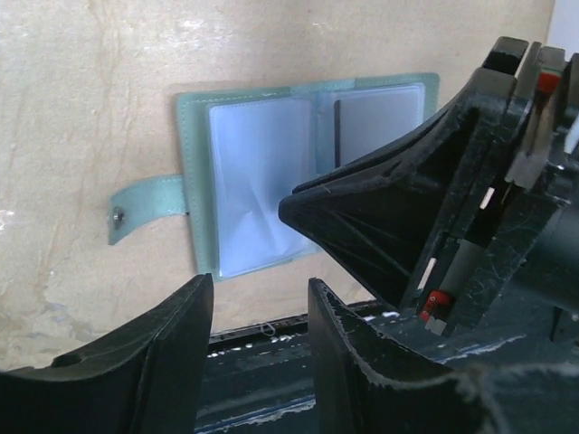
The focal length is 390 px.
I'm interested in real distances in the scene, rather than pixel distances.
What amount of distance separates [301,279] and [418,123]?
4.91 inches

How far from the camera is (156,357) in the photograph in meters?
0.075

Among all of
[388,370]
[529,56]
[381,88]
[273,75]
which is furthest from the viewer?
[381,88]

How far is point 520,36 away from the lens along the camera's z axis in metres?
0.260

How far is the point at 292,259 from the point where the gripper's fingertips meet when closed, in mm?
99

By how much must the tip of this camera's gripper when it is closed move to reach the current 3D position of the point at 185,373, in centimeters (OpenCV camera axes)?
(-1.5, 1.4, -5.1)

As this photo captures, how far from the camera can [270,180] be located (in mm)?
218

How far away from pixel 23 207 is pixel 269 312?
0.152 meters

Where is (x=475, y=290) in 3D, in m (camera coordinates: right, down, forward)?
(0.064, 0.025, 0.134)

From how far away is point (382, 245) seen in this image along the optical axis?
16.8 centimetres

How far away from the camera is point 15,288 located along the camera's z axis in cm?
18.6

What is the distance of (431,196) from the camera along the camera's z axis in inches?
5.48

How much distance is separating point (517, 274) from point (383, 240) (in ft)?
0.170

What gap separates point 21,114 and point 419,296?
0.185 m

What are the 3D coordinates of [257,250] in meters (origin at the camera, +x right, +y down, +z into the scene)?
(-0.019, 0.020, 0.230)

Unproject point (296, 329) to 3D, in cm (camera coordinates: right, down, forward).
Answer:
(0.5, 7.8, 27.0)

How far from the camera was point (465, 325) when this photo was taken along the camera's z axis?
145mm

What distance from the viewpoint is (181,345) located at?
93 millimetres

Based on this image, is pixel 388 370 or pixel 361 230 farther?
pixel 361 230

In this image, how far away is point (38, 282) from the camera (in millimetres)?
190

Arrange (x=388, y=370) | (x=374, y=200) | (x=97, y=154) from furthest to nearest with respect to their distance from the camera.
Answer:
(x=97, y=154)
(x=374, y=200)
(x=388, y=370)

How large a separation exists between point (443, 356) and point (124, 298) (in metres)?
0.274

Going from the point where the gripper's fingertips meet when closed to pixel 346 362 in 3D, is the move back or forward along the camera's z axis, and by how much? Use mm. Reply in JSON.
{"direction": "back", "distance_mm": 76}

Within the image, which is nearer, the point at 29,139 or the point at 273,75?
the point at 29,139

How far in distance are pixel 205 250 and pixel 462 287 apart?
0.134 metres

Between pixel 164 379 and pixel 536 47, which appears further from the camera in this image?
pixel 536 47

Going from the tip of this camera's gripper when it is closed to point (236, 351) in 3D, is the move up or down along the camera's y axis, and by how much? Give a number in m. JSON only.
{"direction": "down", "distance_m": 0.062}
